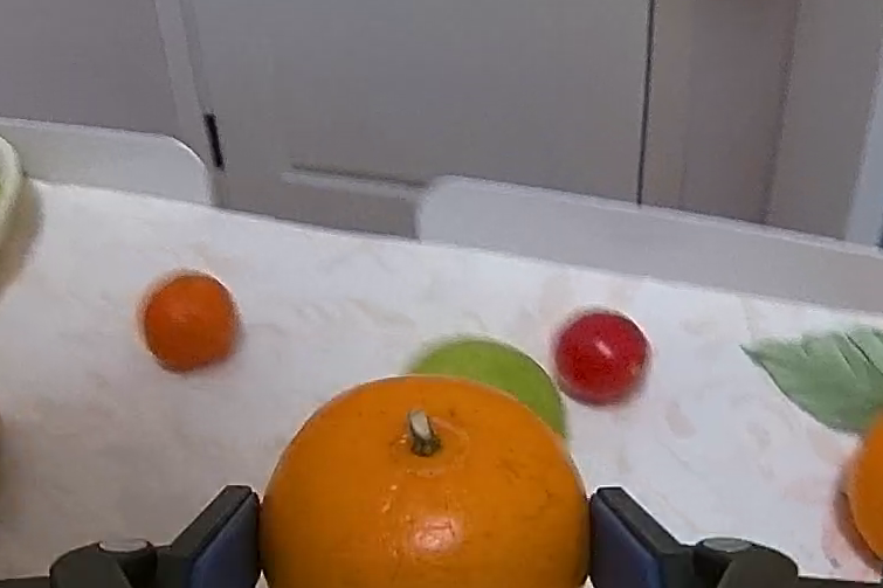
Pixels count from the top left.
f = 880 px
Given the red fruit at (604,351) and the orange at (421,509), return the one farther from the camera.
The red fruit
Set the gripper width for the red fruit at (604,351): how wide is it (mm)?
~31 millimetres
